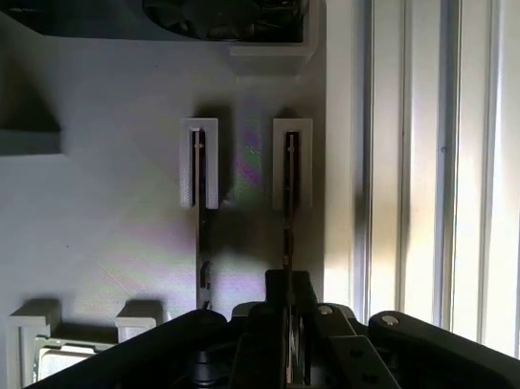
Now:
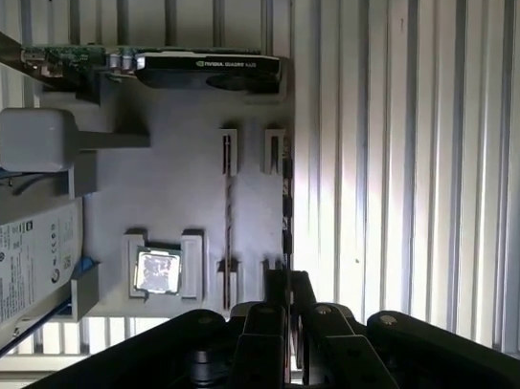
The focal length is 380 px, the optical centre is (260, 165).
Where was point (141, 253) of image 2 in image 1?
[42, 351]
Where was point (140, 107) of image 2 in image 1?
[41, 80]
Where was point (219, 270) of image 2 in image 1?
hidden
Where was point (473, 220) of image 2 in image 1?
out of view
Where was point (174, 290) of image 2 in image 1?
out of view
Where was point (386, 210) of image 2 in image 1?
[486, 263]
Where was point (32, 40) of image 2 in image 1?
out of view
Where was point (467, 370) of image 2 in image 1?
on the gripper
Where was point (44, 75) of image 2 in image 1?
out of view
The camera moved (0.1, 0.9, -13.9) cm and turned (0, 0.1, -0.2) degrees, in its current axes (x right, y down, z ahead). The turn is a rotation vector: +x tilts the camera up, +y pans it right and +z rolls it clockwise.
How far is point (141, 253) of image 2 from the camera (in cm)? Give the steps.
Match in image 1: (42, 351)
Lens distortion: small
Without the rotation = (42, 351) rotated by (0, -0.1, 0.2) degrees = (40, 350)
Shift in x = 40 − 141 = -101 px
Pixels from centre = 40 − 260 = -220 px
Depth = (focal length × move right − pixels from centre × move ahead) / shift = (380 × 0.1 − (-220) × (-13.9)) / (-101) = (38 − 3058) / (-101) = -3020 / (-101) = 29.9 cm
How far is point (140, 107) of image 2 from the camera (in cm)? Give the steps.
Match in image 1: (41, 80)
Lens distortion: small
Without the rotation = (41, 80) rotated by (0, -0.1, 0.2) degrees = (40, 79)
Shift in x = 40 − 140 = -100 px
Pixels from centre = 40 − 260 = -220 px
Depth = (focal length × move right − pixels from centre × move ahead) / shift = (380 × 0.1 − (-220) × (-13.9)) / (-100) = (38 − 3058) / (-100) = -3020 / (-100) = 30.2 cm
